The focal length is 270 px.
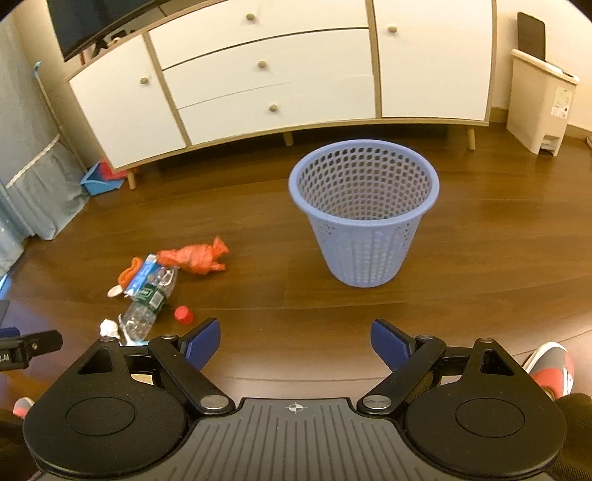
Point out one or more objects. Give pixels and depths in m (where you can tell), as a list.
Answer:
- bottle (146,307): 0.526 m
- blue mesh basket (365,211)
- beige pedal bin (542,100)

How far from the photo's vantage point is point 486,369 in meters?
0.069

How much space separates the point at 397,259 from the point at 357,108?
19.89 inches

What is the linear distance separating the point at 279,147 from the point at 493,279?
815mm

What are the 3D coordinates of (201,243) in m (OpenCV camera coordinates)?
(-0.233, -0.028, 0.698)

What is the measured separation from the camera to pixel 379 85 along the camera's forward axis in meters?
0.652

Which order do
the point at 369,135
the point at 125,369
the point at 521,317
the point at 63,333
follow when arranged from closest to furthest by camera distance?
the point at 125,369, the point at 521,317, the point at 63,333, the point at 369,135

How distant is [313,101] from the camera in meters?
0.709

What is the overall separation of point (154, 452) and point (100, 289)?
81.6 centimetres

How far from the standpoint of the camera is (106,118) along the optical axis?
2.349ft

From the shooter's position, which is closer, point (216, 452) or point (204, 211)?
point (216, 452)

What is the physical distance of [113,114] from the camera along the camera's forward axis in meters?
0.709

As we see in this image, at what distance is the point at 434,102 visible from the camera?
0.665 meters

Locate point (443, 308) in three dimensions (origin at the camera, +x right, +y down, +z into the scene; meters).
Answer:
(0.298, 0.106, 0.475)

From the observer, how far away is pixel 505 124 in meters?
0.909

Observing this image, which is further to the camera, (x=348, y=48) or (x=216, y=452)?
(x=348, y=48)

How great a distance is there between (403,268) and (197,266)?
1.441ft

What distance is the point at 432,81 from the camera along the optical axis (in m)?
0.615
